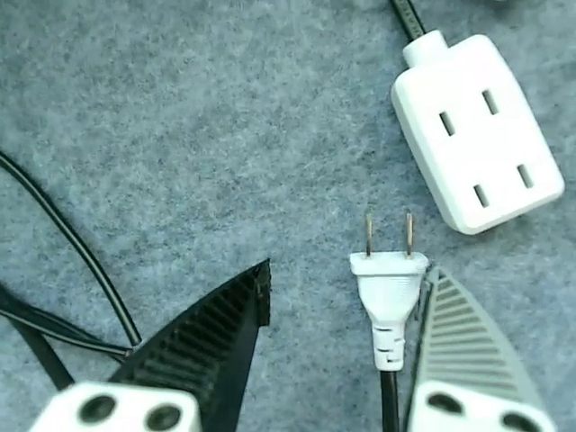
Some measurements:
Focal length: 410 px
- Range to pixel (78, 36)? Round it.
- Maybe 14 centimetres.
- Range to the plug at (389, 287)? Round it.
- Maybe 13 centimetres.
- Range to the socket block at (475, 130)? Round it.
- Maybe 11 centimetres.
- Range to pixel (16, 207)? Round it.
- Maybe 15 centimetres.
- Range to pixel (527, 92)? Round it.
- Maybe 13 centimetres.
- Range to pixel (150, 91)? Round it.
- Maybe 14 centimetres.
